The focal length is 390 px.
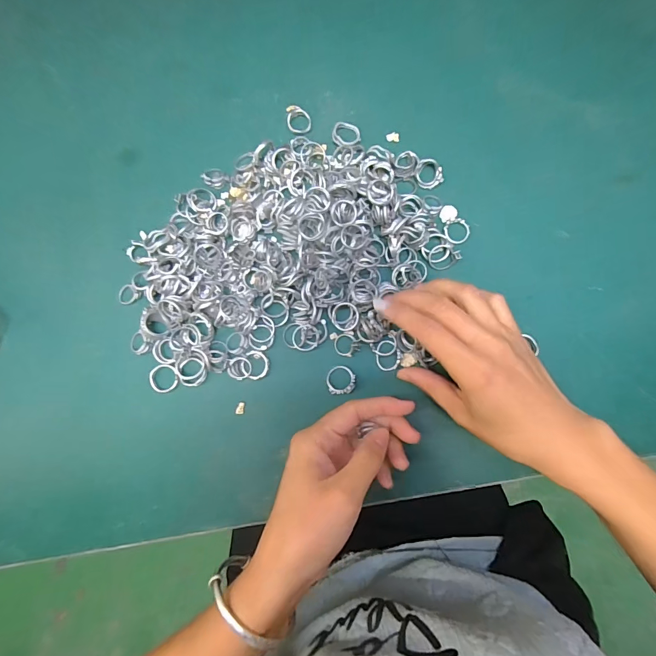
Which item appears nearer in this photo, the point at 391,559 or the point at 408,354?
the point at 408,354

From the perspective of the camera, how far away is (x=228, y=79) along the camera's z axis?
0.331m

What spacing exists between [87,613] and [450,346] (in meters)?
1.314

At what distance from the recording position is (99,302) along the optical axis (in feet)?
1.030

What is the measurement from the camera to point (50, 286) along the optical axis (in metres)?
0.314

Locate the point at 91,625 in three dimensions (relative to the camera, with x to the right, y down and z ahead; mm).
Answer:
(-635, 800, 1041)

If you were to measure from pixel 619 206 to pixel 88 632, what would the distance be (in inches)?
57.17

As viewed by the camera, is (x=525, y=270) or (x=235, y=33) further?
(x=235, y=33)

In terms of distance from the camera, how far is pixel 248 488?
0.298m

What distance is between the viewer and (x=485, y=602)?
0.259 m

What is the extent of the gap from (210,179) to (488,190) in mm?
226

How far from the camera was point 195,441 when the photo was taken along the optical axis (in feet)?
1.008

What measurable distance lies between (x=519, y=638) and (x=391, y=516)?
0.221 m

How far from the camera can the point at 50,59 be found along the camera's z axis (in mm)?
334

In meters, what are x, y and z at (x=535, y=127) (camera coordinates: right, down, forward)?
(0.169, -0.164, 0.317)

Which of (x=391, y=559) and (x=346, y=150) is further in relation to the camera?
(x=391, y=559)

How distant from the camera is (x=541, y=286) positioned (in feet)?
0.984

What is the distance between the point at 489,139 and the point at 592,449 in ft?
0.800

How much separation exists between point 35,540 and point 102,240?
9.31 inches

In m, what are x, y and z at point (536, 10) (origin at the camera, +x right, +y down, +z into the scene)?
(0.180, -0.274, 0.334)

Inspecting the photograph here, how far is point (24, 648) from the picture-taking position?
986mm
